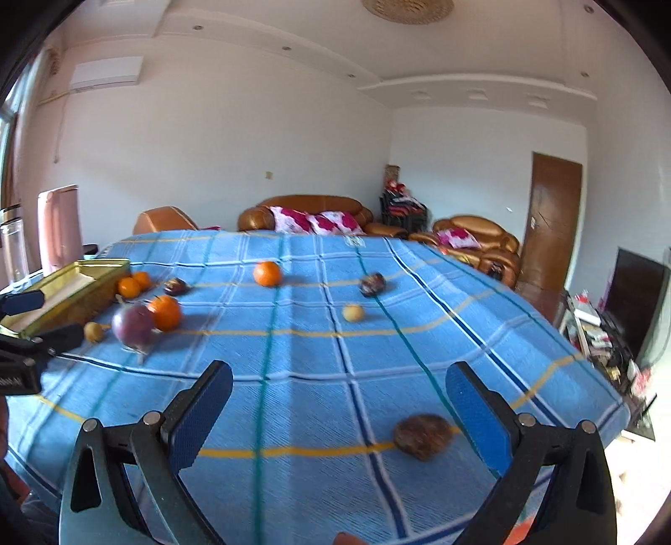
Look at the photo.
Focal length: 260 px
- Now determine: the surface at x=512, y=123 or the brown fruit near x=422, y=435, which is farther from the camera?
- the surface at x=512, y=123
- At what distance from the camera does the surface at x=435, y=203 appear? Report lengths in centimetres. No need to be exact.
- around 396 cm
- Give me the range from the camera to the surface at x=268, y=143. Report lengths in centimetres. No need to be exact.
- around 266 cm
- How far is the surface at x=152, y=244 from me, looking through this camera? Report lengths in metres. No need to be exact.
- around 0.48 m
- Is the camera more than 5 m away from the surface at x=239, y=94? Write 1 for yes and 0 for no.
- 0
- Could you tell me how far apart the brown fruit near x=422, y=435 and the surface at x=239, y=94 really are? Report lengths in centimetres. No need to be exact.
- around 327 cm
